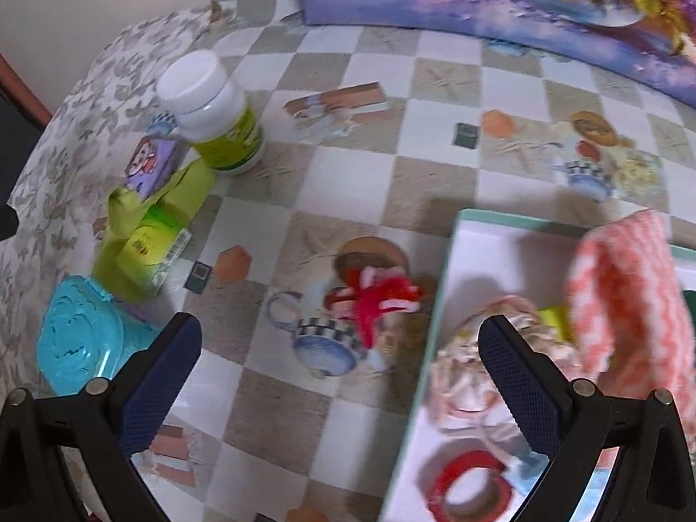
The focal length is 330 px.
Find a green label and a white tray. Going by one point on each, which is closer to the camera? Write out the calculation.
Green label: pixel (227, 152), depth ~ 24.7 cm
White tray: pixel (498, 255), depth ~ 20.8 cm
Comparison: 20.8 < 24.7
Answer: white tray
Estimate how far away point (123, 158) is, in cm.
32.9
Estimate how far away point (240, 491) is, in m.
0.17
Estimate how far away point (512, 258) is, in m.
0.20
